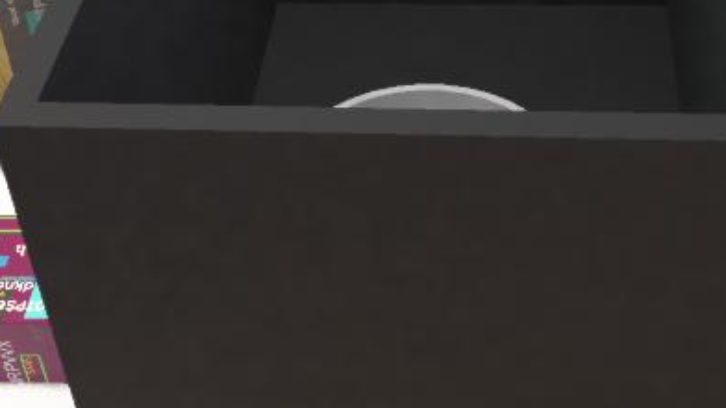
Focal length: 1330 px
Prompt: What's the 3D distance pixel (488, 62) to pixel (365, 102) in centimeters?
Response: Approximately 16.5 centimetres.

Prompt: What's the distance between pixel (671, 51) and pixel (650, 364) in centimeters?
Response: roughly 27.4 centimetres

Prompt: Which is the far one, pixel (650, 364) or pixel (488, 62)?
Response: Pixel (488, 62) is the farther one.

